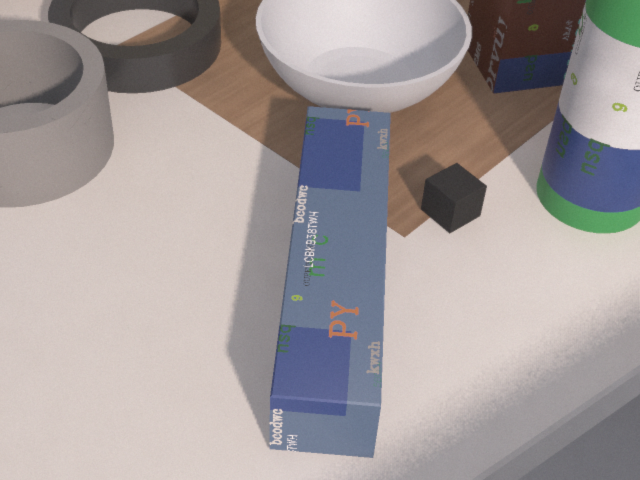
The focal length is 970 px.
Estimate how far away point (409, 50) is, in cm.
58.8
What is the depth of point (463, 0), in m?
0.649
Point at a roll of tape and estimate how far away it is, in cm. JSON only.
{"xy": [150, 59], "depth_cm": 54.9}
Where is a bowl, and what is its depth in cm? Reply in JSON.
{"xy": [364, 49], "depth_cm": 59.6}
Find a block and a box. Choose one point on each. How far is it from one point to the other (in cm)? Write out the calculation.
Block: at (453, 197), depth ≈ 48.0 cm
Box: at (334, 289), depth ≈ 41.3 cm
Difference across the image ≈ 7.3 cm
Depth difference = 48.0 − 41.3 = 6.7 cm
Total distance = √(difference across the image² + depth difference²) = √(7.3² + 6.7²) = 9.9 cm
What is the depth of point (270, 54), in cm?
52.5
